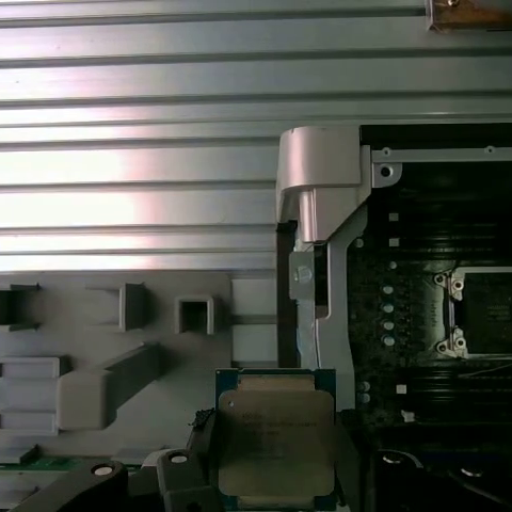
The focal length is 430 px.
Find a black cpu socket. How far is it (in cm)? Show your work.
Pixel: (498, 315)
Edges: (497, 273), (497, 353)
Apparent span = 353 − 273 = 80 px
Physical span ≈ 6.4 cm
Distance from the camera = focal length × physical span / apparent span = 430 × 6.4 / 80 = 34.4 cm
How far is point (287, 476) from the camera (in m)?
0.151
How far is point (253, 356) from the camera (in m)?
0.367
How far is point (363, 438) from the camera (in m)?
0.125
